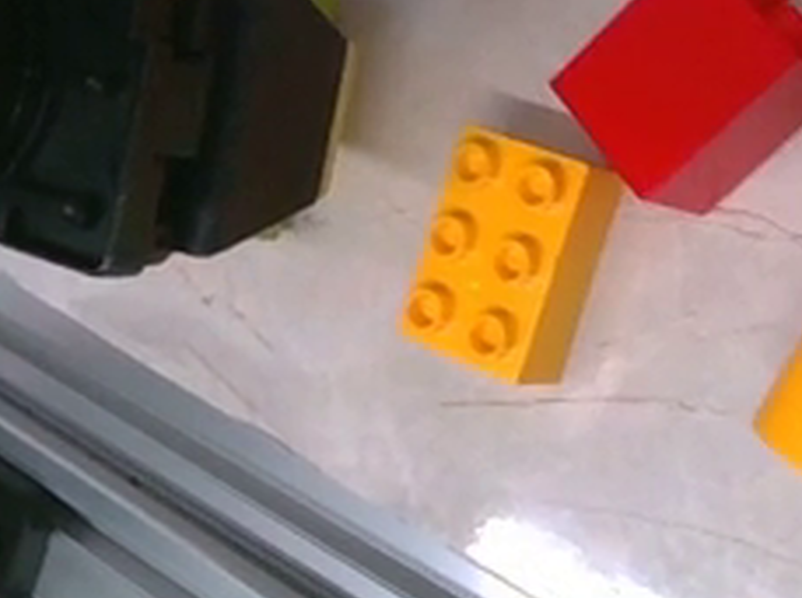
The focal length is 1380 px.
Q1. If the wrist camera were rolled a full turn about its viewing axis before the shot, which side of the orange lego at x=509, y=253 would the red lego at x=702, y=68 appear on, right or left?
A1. right

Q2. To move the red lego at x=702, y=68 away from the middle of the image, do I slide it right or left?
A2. right

